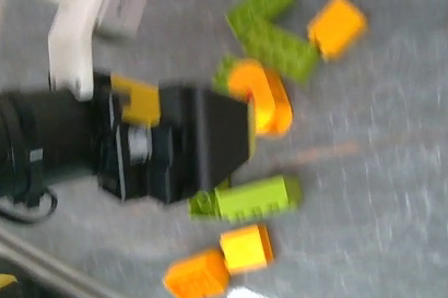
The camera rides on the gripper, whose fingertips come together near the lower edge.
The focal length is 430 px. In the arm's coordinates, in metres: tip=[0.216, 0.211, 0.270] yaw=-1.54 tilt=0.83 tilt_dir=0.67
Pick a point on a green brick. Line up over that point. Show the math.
Green brick: pixel (275, 47)
Going straight down, the gripper lands at: (426, 236)
Error right in the picture: about -0.105 m
Error up in the picture: about 0.157 m
Picture right, in the arm's axes = (cos(yaw), sin(yaw)) = (cos(-1.54), sin(-1.54)) = (0.031, -1.000)
Picture up, in the arm's axes = (-sin(yaw), cos(yaw)) = (1.000, 0.031)
Move = error right * picture right + error up * picture up = -0.105 * (0.031, -1.000) + 0.157 * (1.000, 0.031) = (0.154, 0.110) m
New position = tip + move = (0.216, 0.211) + (0.154, 0.110) = (0.370, 0.321) m
Length of the move = sqrt(0.154^2 + 0.110^2) = 0.189 m
Lined up to begin with (within 0.02 m)? 0.189 >= 0.02, so no
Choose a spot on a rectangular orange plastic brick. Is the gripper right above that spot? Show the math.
Rectangular orange plastic brick: pixel (198, 278)
Going straight down, the gripper lands at: (426, 236)
Error right in the picture: about -0.181 m
Error up in the picture: about -0.039 m
Picture right, in the arm's axes = (cos(yaw), sin(yaw)) = (cos(-1.54), sin(-1.54)) = (0.031, -1.000)
Picture up, in the arm's axes = (-sin(yaw), cos(yaw)) = (1.000, 0.031)
Move = error right * picture right + error up * picture up = -0.181 * (0.031, -1.000) + (-0.039) * (1.000, 0.031) = (-0.045, 0.180) m
New position = tip + move = (0.216, 0.211) + (-0.045, 0.180) = (0.171, 0.391) m
Length of the move = sqrt((-0.045)^2 + 0.180^2) = 0.186 m
Lined up (within 0.02 m)? 0.186 >= 0.02, so no
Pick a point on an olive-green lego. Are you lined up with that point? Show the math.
Olive-green lego: pixel (258, 200)
Going straight down, the gripper lands at: (426, 236)
Error right in the picture: about -0.119 m
Error up in the picture: about 0.027 m
Picture right, in the arm's axes = (cos(yaw), sin(yaw)) = (cos(-1.54), sin(-1.54)) = (0.031, -1.000)
Picture up, in the arm's axes = (-sin(yaw), cos(yaw)) = (1.000, 0.031)
Move = error right * picture right + error up * picture up = -0.119 * (0.031, -1.000) + 0.027 * (1.000, 0.031) = (0.023, 0.120) m
New position = tip + move = (0.216, 0.211) + (0.023, 0.120) = (0.239, 0.331) m
Length of the move = sqrt(0.023^2 + 0.120^2) = 0.122 m
Lined up (within 0.02 m)? 0.122 >= 0.02, so no
